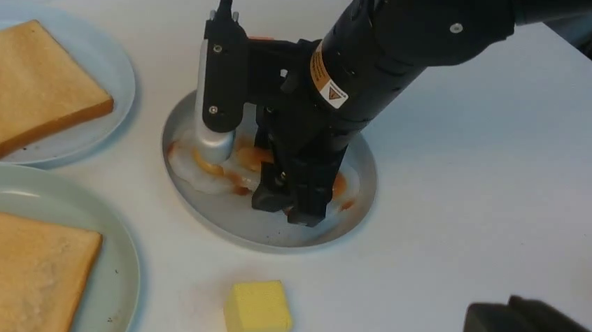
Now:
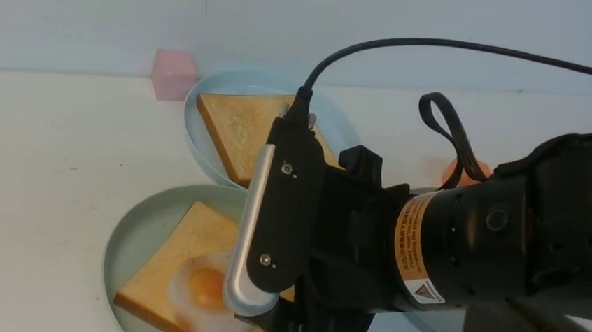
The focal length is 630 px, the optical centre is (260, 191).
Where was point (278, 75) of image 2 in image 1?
[3, 3]
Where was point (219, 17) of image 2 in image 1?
out of view
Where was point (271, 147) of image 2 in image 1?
moved
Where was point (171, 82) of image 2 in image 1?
out of view
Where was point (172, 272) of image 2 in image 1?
out of view
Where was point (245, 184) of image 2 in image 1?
out of view
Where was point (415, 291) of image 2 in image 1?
moved
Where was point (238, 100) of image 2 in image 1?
out of view
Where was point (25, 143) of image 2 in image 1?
out of view
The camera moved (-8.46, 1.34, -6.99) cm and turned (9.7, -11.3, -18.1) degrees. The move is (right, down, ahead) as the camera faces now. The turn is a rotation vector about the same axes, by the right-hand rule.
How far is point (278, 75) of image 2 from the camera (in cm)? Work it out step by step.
Match in image 1: (3, 3)
Lens distortion: small
With the camera's turn undone = (3, 3) rotated by (-9.7, 11.3, 18.1) degrees = (192, 74)
Parallax in x = 192 - 278 = -86 px
Pixels from centre = 192 - 260 = -68 px
Depth = (focal length * move right - pixels from centre * move ahead) / parallax = (630 * (-8.46) - (-68) * (-6.99)) / (-86) = (-5329.8 - 475.32) / (-86) = -5805.12 / (-86) = 67.5 cm
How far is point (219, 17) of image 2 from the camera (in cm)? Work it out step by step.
Match in image 1: out of view, so can't triangulate
Depth by eye ~ 62.1 cm
